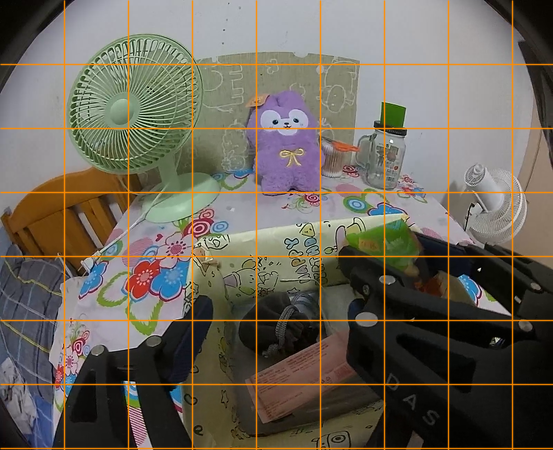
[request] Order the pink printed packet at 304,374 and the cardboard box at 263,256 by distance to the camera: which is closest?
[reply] The pink printed packet is nearer the lens.
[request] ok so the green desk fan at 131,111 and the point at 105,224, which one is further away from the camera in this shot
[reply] The point at 105,224 is further.
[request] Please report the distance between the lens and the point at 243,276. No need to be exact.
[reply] About 18 centimeters.
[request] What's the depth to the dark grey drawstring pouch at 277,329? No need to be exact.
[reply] The dark grey drawstring pouch at 277,329 sits about 15 centimeters away.
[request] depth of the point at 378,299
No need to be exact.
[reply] It's 7 centimeters away.
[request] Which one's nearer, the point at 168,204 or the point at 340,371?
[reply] I'd say the point at 340,371.
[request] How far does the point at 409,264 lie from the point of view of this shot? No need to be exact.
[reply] Estimated at 11 centimeters.
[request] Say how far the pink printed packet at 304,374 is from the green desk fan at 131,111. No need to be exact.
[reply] Roughly 33 centimeters.
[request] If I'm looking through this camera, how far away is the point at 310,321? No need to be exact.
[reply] Roughly 18 centimeters.
